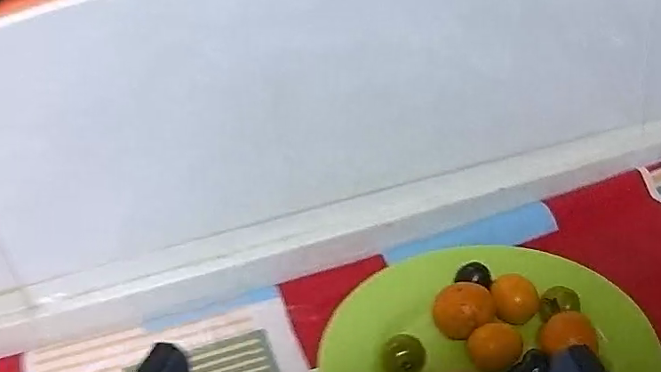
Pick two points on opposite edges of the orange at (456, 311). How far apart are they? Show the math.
True size ≈ 4.1 cm
Edge pixels: (436, 325), (488, 291)
Apparent size = √((488 − 436)² + (325 − 291)²) = 62 px
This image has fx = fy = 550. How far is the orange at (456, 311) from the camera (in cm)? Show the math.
Distance from the camera = focal length × true size ÷ apparent size = 550 × 4.1 ÷ 62 = 36.4 cm
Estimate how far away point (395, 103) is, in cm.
39.2
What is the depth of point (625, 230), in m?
0.447
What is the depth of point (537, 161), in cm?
46.7
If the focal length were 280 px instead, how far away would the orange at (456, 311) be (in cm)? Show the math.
Distance from the camera = focal length × true size ÷ apparent size = 280 × 4.1 ÷ 62 = 18.5 cm
